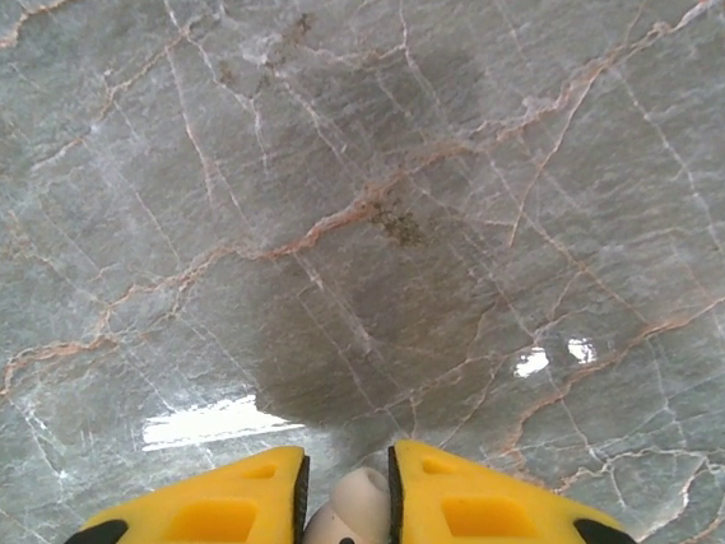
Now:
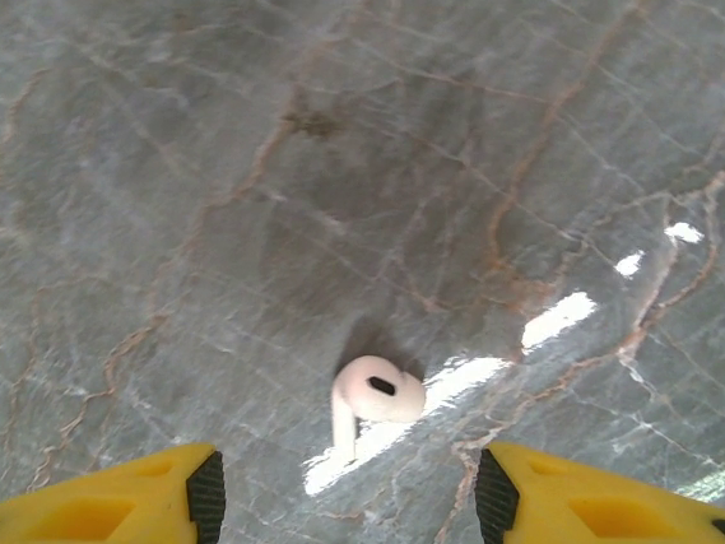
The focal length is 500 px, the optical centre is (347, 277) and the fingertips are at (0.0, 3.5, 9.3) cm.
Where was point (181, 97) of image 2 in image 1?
[257, 114]
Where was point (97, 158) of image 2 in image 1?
[114, 131]
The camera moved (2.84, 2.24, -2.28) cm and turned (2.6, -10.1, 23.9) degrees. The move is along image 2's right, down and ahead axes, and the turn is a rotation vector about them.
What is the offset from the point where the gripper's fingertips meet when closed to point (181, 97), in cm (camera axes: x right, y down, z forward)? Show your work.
Same point in image 1: (257, 114)
Lens distortion: small
Without the rotation = (257, 114) rotated by (-2.6, 10.1, -23.9) degrees = (293, 173)
Parallax in x = 293 - 181 = 112 px
Pixels from centre = 293 - 347 = -54 px
Depth = (focal length * move right - pixels from centre * move ahead) / parallax = (500 * 2.84 - (-54) * (-2.28)) / 112 = (1420 - 123.12) / 112 = 1296.88 / 112 = 11.6 cm
Right of the camera = (x - centre x) * depth / focal length = (181 - 347) * 11.6 / 500 = -3.9 cm
Down from the camera = (y - centre y) * depth / focal length = (97 - 277) * 11.6 / 500 = -4.2 cm
From the fingertips = (right, down, depth) - fingertips = (-3.9, -4.2, 11.6) - (0.0, 3.5, 9.3) = (-3.9, -7.7, 2.3) cm
Between the fingers? no
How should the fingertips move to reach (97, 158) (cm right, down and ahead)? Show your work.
Same point in image 1: (114, 131)
Lens distortion: small
Without the rotation = (114, 131) rotated by (-2.6, 10.1, -23.9) degrees = (183, 245)
Parallax in y = 245 - 158 = 87 px
Pixels from centre = 245 - 277 = -32 px
Depth = (focal length * move down - pixels from centre * move ahead) / parallax = (500 * 2.24 - (-32) * (-2.28)) / 87 = (1120 - 72.96) / 87 = 1047.04 / 87 = 12.0 cm
Right of the camera = (x - centre x) * depth / focal length = (97 - 347) * 12.0 / 500 = -6.0 cm
Down from the camera = (y - centre y) * depth / focal length = (158 - 277) * 12.0 / 500 = -2.9 cm
From the fingertips = (right, down, depth) - fingertips = (-6.0, -2.9, 12.0) - (0.0, 3.5, 9.3) = (-6.0, -6.4, 2.7) cm
Between the fingers? no
